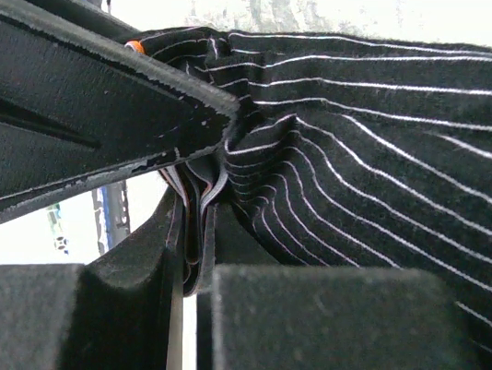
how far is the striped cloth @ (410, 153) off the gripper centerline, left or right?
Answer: 45 millimetres to the right, more or less.
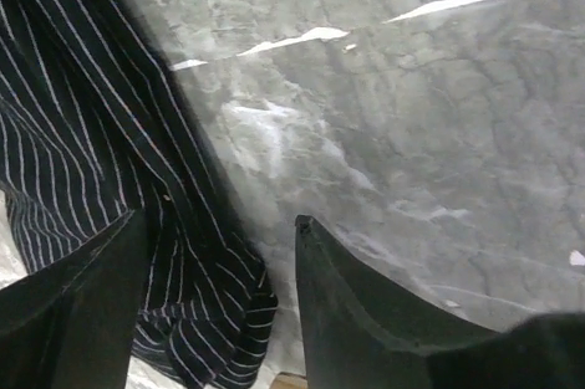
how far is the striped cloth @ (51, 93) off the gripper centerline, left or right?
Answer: 48 millimetres to the left, more or less.
